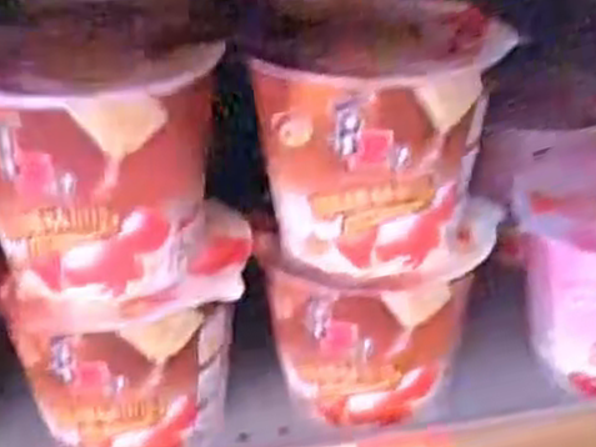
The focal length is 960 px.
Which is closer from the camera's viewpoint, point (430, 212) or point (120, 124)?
point (120, 124)

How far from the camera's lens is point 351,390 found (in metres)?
0.398

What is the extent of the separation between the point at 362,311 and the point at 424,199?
0.053 metres

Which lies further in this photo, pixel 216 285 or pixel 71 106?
pixel 216 285

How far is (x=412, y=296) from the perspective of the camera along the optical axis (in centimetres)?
37.5

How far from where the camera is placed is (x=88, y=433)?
1.273ft

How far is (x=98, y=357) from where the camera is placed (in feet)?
1.177

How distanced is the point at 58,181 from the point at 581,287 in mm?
216

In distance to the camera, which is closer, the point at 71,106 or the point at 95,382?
the point at 71,106

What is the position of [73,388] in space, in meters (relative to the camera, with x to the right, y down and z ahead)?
(-0.086, 0.063, 0.371)

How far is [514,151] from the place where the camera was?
49.1 centimetres

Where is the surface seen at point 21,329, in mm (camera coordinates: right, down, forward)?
(-105, 40, 372)

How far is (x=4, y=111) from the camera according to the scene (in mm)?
318

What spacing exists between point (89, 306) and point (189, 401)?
0.059 meters

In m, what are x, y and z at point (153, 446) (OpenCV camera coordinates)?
(-0.059, 0.090, 0.393)

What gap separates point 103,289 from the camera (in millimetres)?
359

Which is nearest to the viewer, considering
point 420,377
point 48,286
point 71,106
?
point 71,106

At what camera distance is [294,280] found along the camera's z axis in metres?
0.381

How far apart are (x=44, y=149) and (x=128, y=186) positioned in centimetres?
3.1

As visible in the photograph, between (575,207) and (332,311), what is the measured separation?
13.1cm

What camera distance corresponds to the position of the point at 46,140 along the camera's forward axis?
32.2cm

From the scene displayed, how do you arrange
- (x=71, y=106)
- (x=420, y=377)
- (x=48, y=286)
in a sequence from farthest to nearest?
1. (x=420, y=377)
2. (x=48, y=286)
3. (x=71, y=106)
